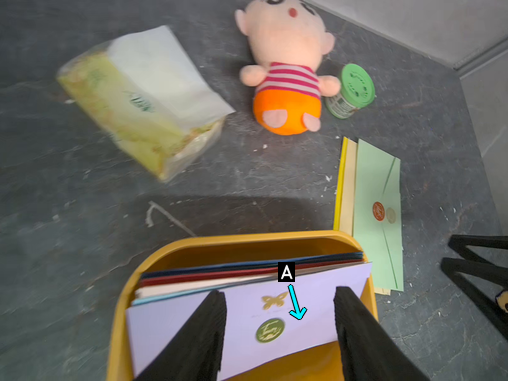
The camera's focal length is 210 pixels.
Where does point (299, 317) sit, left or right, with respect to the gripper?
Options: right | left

right

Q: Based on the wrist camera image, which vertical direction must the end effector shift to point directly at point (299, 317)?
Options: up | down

down

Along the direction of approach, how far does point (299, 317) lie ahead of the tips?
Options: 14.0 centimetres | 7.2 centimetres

7.2 centimetres

